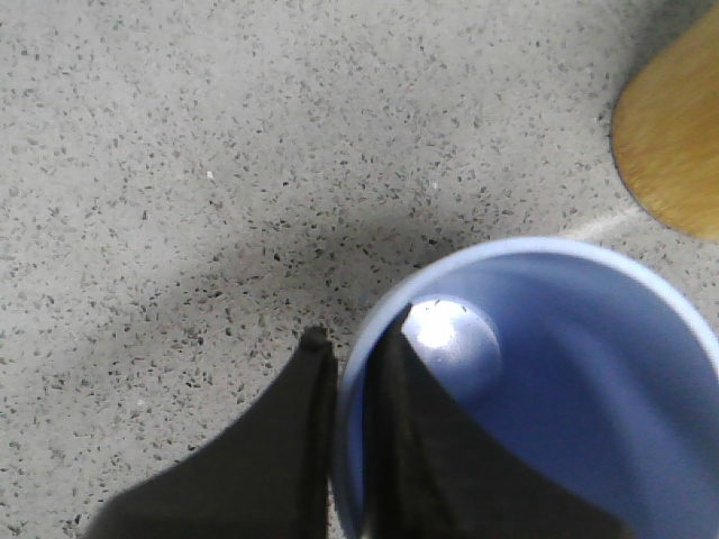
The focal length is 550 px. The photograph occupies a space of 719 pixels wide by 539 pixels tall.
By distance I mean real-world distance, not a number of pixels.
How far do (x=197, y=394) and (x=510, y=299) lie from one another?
119 mm

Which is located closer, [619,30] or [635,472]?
[635,472]

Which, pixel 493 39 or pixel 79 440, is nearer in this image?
pixel 79 440

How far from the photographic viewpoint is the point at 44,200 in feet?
0.704

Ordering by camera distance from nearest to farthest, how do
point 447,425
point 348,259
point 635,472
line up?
point 447,425 → point 635,472 → point 348,259

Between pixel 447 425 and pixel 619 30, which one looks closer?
pixel 447 425

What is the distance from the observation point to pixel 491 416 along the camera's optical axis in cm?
18.0

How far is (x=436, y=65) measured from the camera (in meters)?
0.229

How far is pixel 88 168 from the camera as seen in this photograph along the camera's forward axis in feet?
0.713

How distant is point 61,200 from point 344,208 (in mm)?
109

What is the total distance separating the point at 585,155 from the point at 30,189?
0.220 metres

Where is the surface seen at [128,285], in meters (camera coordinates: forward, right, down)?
(0.210, -0.088, 0.016)

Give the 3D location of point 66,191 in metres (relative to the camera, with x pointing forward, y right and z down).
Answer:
(0.215, -0.114, -0.021)

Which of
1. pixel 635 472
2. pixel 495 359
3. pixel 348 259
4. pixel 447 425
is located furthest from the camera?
pixel 348 259

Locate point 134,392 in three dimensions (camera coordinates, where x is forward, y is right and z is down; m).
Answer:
(0.204, -0.083, 0.054)

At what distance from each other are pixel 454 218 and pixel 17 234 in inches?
6.64

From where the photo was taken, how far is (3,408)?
20.2cm

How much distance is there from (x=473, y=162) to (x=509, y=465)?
0.165m

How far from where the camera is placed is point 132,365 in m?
0.206

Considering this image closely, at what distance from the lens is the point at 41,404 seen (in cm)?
20.3

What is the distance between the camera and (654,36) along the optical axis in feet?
0.769

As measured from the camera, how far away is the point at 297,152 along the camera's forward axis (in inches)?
8.71

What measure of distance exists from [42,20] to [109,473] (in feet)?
0.591
